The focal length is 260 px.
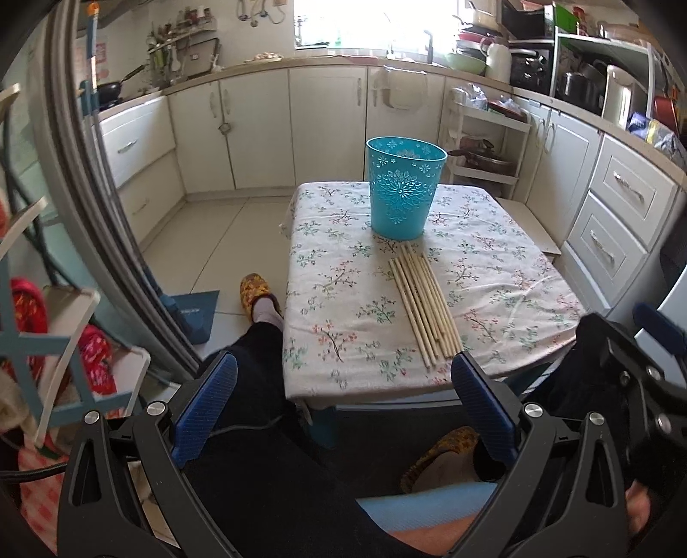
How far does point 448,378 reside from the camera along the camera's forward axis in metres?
0.268

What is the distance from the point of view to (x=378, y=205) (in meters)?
0.433

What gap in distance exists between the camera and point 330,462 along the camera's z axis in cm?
53.6

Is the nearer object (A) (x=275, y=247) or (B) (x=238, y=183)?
(A) (x=275, y=247)

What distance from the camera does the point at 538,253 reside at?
17.24 inches

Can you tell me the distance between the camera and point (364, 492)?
1.560 ft

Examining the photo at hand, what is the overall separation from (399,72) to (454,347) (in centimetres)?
109.4

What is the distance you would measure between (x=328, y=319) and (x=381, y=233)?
211 mm

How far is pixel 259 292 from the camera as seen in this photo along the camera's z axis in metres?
0.837

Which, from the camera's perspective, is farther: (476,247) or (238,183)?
(238,183)

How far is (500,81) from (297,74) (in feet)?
3.381

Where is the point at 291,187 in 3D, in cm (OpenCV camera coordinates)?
(-28.3, -51.4, 139.9)

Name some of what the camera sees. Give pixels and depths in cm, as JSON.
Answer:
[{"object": "table", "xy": [507, 275], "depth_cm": 39.2}, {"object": "teal bin", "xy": [404, 193], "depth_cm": 39.0}]

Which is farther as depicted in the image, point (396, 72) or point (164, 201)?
point (164, 201)

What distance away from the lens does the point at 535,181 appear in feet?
2.871

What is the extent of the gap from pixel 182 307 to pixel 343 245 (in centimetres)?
75.8

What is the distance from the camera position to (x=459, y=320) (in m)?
0.329

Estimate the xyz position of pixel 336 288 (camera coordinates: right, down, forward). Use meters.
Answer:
(-0.008, 0.013, 0.372)
